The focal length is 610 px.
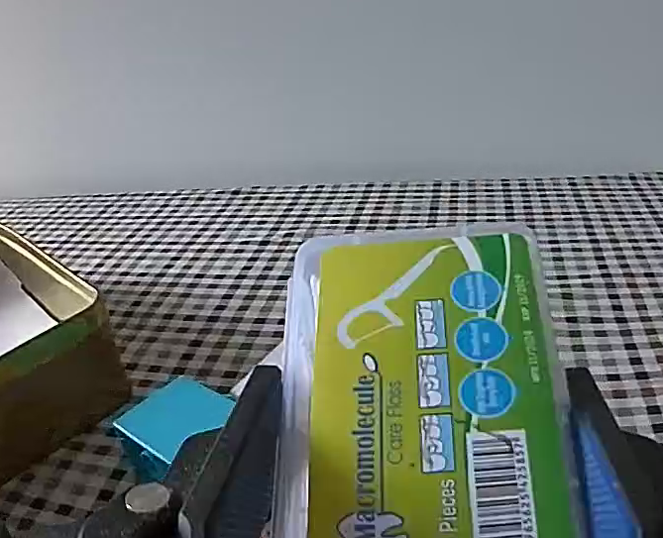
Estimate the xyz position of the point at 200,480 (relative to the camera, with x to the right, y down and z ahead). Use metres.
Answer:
(-0.019, 0.030, 0.083)

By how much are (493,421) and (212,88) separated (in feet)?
1.427

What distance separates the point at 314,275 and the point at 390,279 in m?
0.015

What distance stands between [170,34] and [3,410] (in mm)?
348

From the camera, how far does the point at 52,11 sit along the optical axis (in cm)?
46.3

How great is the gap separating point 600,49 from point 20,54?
0.506 meters

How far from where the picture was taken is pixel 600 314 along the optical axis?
0.941ft

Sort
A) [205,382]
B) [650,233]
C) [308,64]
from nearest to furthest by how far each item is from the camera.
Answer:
[205,382]
[650,233]
[308,64]

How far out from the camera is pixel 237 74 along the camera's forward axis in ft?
1.529

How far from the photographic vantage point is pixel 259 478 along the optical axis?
0.093 metres

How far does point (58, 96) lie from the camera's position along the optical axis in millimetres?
499

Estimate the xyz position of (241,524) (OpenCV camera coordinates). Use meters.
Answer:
(-0.014, 0.038, 0.084)

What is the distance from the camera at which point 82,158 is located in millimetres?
524

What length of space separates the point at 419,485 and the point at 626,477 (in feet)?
0.105

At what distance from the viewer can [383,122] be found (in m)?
0.467

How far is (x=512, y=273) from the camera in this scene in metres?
0.111

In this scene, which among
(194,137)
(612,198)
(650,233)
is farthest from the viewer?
(194,137)

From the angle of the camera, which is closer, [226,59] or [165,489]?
[165,489]

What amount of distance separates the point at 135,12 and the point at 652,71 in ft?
1.395

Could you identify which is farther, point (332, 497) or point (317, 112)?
point (317, 112)

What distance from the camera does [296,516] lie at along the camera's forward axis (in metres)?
0.092

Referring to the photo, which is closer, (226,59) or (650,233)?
(650,233)

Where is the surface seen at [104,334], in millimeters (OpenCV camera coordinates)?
(-98, 29, 247)
